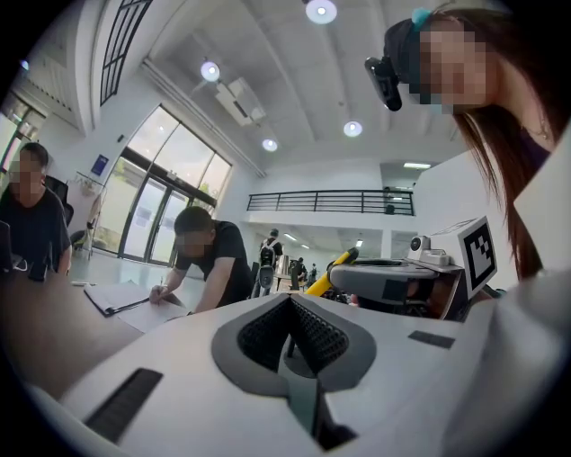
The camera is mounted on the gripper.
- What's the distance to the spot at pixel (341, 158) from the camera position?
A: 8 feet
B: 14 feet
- B
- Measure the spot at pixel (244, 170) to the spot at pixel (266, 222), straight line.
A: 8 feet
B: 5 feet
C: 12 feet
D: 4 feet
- A
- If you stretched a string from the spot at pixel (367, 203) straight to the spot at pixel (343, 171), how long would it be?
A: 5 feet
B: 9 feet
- A
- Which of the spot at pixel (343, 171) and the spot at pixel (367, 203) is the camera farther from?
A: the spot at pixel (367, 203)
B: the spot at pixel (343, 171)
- B
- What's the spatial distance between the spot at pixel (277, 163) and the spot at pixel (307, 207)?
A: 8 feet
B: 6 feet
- A
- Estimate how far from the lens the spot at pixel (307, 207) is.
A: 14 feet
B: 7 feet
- A
